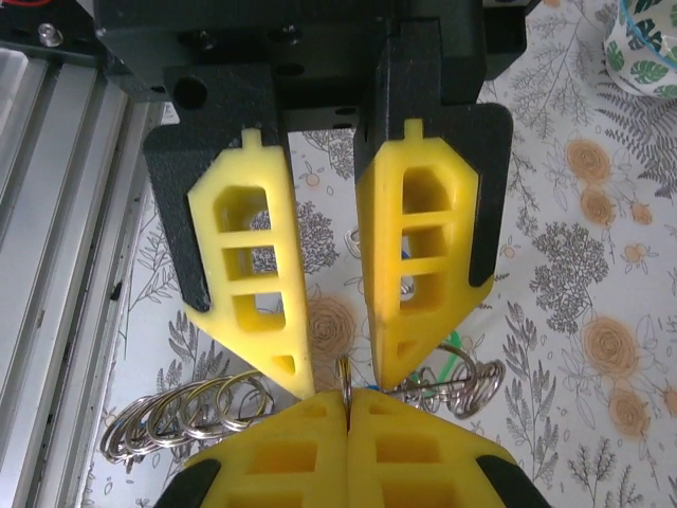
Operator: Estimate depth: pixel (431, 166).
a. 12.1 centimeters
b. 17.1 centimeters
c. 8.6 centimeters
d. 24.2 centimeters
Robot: c
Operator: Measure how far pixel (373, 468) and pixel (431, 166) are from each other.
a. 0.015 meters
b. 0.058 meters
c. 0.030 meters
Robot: b
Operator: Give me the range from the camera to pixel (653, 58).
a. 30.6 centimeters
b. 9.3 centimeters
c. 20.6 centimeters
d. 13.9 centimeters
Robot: a
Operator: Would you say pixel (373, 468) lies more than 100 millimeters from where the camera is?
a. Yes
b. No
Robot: b
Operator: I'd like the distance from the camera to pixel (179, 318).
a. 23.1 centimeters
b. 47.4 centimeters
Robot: a
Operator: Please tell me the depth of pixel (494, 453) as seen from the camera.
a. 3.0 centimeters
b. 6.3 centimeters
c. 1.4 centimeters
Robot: b
